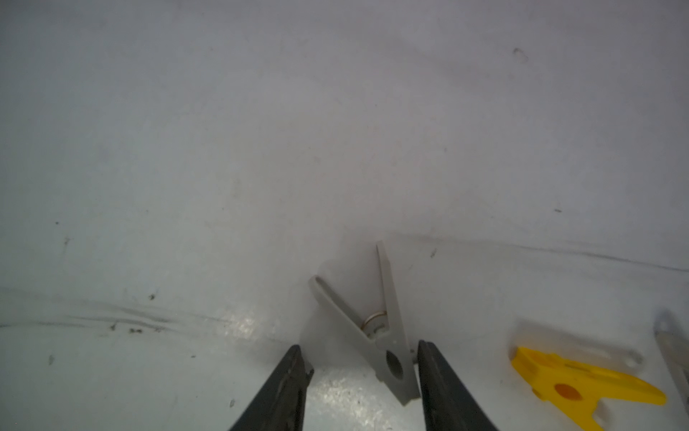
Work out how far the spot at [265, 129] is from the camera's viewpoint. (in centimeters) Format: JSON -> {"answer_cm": 9.2}
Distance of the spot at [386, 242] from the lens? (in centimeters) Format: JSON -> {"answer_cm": 9.6}
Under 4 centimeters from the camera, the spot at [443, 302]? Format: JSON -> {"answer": false}
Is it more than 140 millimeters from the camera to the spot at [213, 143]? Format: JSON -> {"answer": false}
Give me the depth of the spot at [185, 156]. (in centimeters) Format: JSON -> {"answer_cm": 9.1}
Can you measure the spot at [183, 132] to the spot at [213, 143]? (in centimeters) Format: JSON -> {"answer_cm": 1.1}
